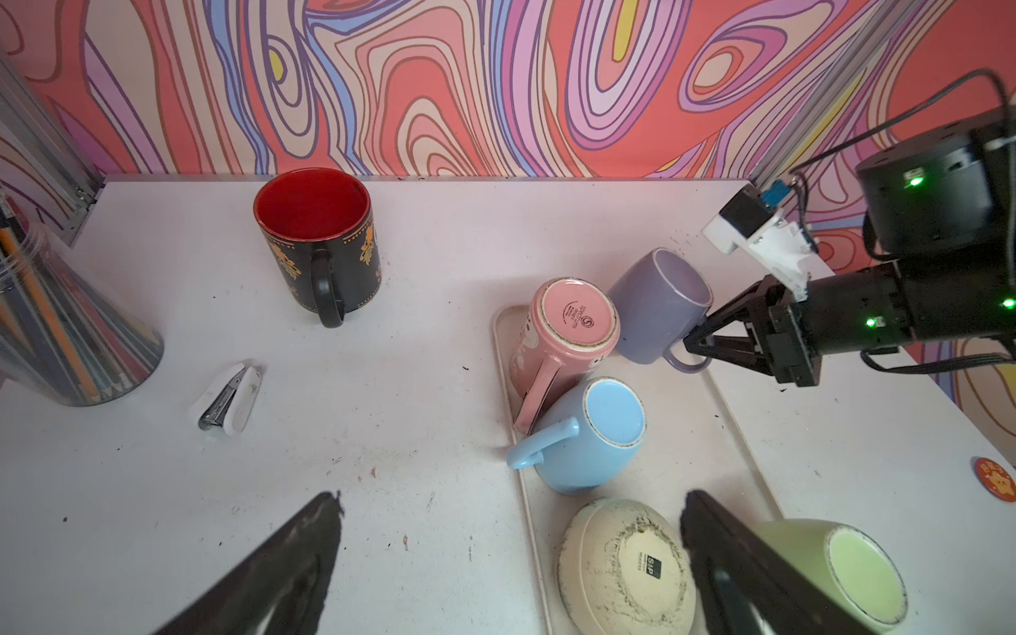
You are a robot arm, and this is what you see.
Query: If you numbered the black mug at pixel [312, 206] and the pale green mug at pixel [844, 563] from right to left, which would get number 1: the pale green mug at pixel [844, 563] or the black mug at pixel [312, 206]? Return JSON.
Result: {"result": "the pale green mug"}
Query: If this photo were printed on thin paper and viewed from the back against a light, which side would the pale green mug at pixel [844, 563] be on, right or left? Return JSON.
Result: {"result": "left"}
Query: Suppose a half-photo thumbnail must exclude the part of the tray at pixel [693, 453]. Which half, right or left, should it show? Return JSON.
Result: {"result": "left"}
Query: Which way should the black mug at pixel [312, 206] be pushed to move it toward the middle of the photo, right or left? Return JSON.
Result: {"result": "right"}
